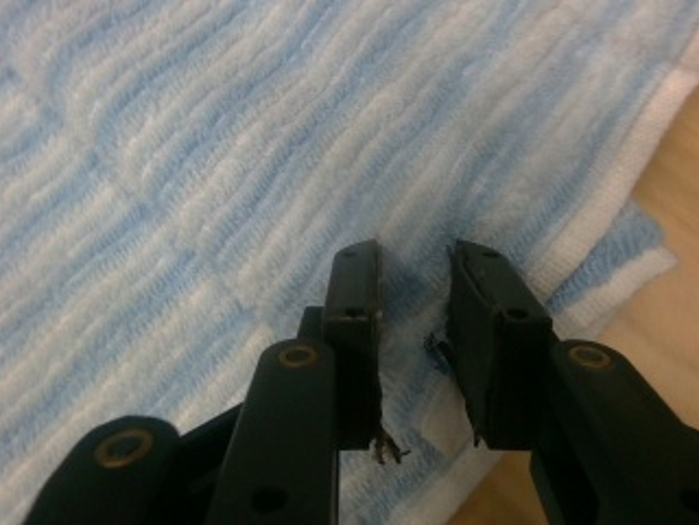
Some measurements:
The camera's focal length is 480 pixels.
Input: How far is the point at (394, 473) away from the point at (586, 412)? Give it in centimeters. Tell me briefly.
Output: The point at (394, 473) and the point at (586, 412) are 4.3 centimeters apart.
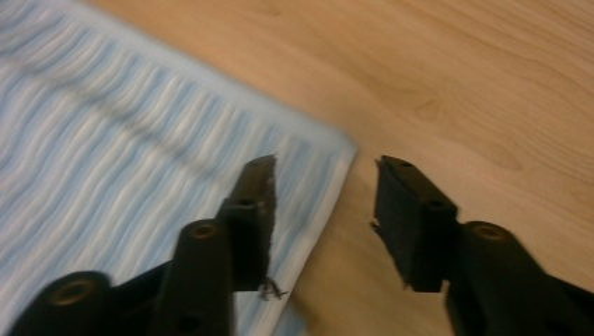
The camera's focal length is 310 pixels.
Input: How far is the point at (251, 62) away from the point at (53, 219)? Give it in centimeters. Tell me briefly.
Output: The point at (251, 62) and the point at (53, 219) are 13.7 centimeters apart.
